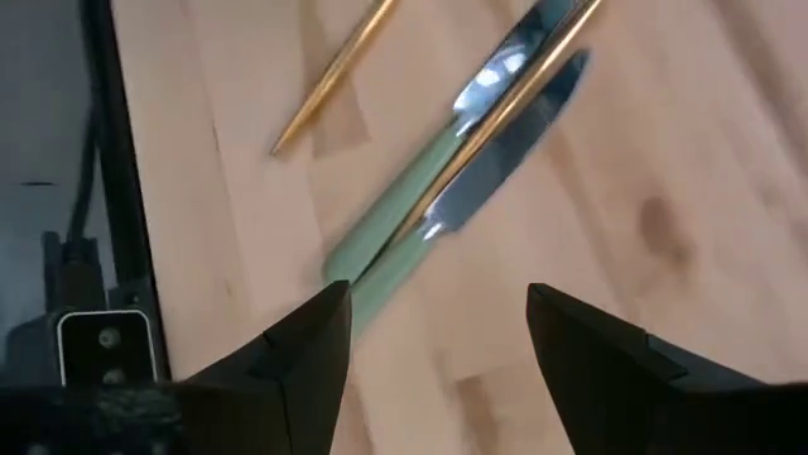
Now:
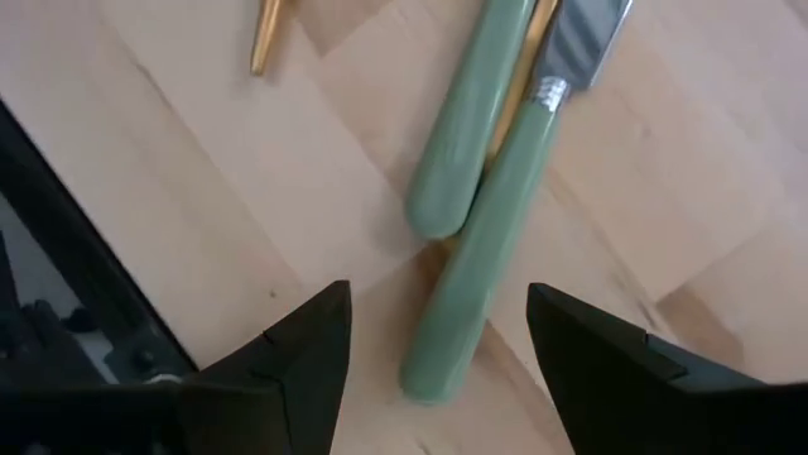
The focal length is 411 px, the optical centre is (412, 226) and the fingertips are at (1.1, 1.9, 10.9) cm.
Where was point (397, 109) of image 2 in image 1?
[343, 204]
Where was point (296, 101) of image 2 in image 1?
[290, 179]
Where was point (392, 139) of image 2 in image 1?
[334, 221]
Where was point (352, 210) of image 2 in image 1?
[295, 254]
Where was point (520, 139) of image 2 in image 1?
[403, 249]
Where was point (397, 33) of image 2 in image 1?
[360, 164]
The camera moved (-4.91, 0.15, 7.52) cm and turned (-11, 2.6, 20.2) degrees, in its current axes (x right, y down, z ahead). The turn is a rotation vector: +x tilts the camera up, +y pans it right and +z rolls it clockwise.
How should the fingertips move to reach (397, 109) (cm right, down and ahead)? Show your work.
In image 1: (343, 204)
Lens distortion: small
With the camera's turn undone = (343, 204) rotated by (11, -2.6, -20.2) degrees = (305, 154)
Parallax in x = 305 - 397 = -92 px
Pixels from centre = 305 - 412 = -107 px
Depth = (focal length * move right - pixels from centre * move ahead) / parallax = (411 * (-4.91) - (-107) * 7.52) / (-92) = (-2018.01 - (-804.64)) / (-92) = -1213.37 / (-92) = 13.2 cm
Right of the camera = (x - centre x) * depth / focal length = (397 - 412) * 13.2 / 411 = -0.5 cm
Down from the camera = (y - centre y) * depth / focal length = (109 - 226) * 13.2 / 411 = -3.8 cm
Offset = (right, down, depth) - fingertips = (-0.5, -3.8, 13.2) - (1.1, 1.9, 10.9) = (-1.6, -5.7, 2.3) cm
Is that point where the fingertips would close? no
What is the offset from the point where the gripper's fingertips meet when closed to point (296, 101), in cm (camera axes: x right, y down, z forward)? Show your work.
In image 1: (290, 179)
Lens distortion: small
With the camera's turn undone = (290, 179) rotated by (11, -2.6, -20.2) degrees = (242, 148)
Parallax in x = 242 - 296 = -54 px
Pixels from centre = 242 - 412 = -170 px
Depth = (focal length * move right - pixels from centre * move ahead) / parallax = (411 * (-4.91) - (-170) * 7.52) / (-54) = (-2018.01 - (-1278.4)) / (-54) = -739.61 / (-54) = 13.7 cm
Right of the camera = (x - centre x) * depth / focal length = (296 - 412) * 13.7 / 411 = -3.9 cm
Down from the camera = (y - centre y) * depth / focal length = (101 - 226) * 13.7 / 411 = -4.2 cm
Offset = (right, down, depth) - fingertips = (-3.9, -4.2, 13.7) - (1.1, 1.9, 10.9) = (-5.0, -6.1, 2.8) cm
Is that point where the fingertips would close? no
